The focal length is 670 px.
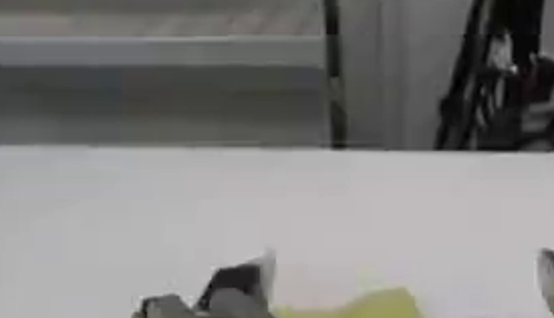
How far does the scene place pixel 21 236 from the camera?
1.367 ft

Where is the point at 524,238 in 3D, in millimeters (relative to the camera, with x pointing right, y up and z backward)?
(135, -44, -349)

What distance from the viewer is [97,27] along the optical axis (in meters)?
1.031

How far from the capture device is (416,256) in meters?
0.348

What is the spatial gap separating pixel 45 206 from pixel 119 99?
0.991 metres

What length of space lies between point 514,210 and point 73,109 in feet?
3.958

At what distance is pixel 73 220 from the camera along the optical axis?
0.426 m

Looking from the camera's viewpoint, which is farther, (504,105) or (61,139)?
(61,139)

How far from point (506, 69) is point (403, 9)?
1.469 ft

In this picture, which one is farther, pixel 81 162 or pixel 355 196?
pixel 81 162

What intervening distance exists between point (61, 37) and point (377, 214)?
72.7 centimetres

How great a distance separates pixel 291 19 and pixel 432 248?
0.686 metres

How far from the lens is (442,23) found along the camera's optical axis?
1327 mm

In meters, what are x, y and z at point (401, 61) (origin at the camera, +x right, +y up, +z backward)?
(0.264, 0.206, -1.383)

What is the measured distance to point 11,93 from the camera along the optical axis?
4.803ft

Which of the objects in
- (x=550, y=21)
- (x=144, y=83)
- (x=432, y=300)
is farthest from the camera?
(x=144, y=83)

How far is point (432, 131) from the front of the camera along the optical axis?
1420 millimetres

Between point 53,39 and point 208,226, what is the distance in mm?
669

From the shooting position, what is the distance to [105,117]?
4.703 ft

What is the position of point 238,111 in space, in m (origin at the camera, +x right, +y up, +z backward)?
(-0.070, 0.094, -1.353)

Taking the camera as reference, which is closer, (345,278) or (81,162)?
(345,278)

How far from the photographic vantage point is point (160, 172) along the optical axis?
468 mm

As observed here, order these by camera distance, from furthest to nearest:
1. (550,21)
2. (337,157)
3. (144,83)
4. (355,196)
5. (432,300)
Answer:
(144,83)
(550,21)
(337,157)
(355,196)
(432,300)
